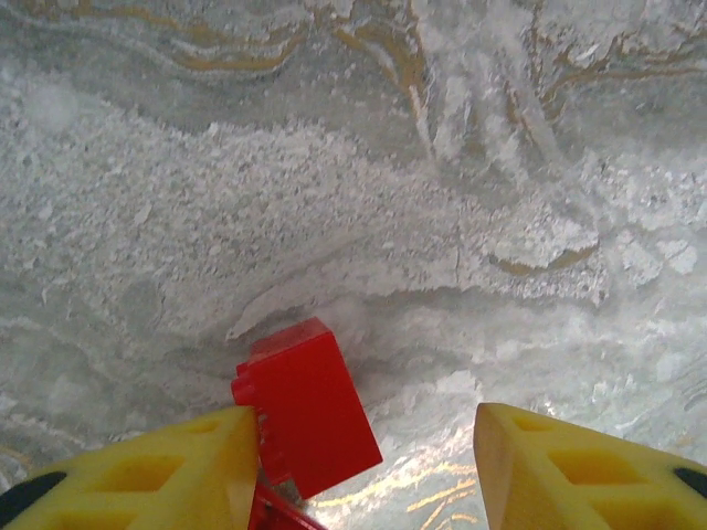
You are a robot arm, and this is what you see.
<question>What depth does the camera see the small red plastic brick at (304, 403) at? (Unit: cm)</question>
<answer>9.3 cm</answer>
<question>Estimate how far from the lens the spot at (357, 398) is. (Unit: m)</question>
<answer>0.094 m</answer>
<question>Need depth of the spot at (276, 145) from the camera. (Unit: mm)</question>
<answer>121 mm</answer>
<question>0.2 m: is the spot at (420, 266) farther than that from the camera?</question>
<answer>No</answer>
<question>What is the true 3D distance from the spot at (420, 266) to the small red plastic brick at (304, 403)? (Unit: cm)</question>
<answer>5.6 cm</answer>
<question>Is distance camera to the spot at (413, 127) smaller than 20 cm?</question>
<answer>Yes</answer>
